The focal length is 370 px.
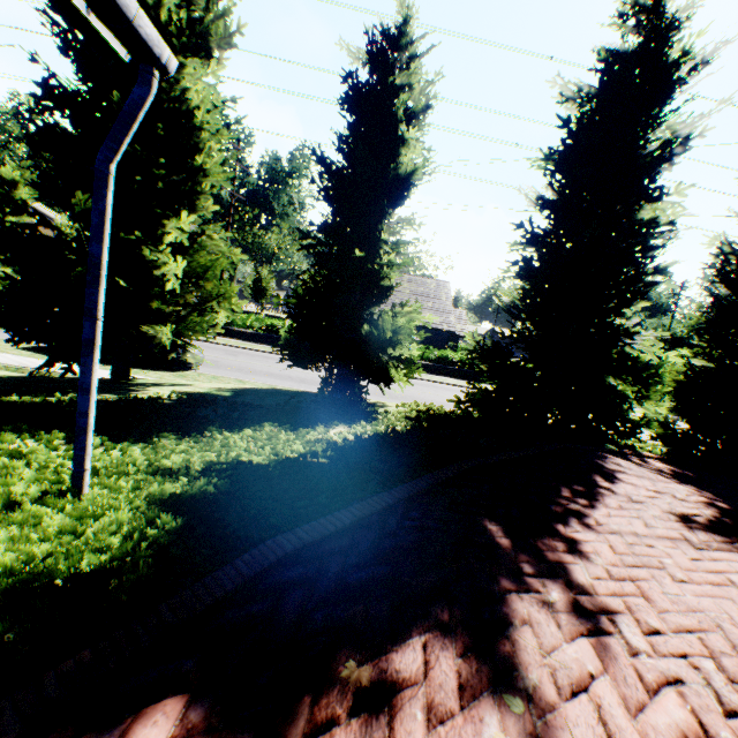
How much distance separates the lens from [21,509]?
8.71ft

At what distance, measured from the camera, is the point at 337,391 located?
902cm

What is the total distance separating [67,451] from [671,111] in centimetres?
1194

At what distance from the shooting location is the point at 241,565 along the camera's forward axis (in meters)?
2.32

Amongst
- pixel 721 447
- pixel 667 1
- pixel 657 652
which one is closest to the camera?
pixel 657 652

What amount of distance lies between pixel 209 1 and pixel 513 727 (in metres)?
11.7

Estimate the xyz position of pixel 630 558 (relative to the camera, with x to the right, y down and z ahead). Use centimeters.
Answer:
(232, 169, 328)

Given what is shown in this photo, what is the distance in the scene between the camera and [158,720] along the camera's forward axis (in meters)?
1.50

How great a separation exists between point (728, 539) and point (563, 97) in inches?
401

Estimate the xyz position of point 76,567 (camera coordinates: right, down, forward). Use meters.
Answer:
(-1.78, 1.21, 2.25)

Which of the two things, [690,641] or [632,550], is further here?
[632,550]

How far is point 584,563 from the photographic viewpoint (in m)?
3.07

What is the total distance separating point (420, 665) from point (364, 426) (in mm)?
5491

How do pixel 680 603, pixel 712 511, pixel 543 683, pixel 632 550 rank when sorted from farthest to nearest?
1. pixel 712 511
2. pixel 632 550
3. pixel 680 603
4. pixel 543 683

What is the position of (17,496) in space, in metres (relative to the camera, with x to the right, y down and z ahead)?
(-2.62, 0.95, 2.76)

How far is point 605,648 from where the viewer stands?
2191 mm

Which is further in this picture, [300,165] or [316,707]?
[300,165]

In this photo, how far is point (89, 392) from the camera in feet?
9.05

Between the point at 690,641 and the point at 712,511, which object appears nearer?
the point at 690,641

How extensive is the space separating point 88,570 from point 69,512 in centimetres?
68

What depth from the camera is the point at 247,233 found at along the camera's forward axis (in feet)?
258

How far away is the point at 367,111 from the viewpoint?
830cm

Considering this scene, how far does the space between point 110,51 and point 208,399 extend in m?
6.20
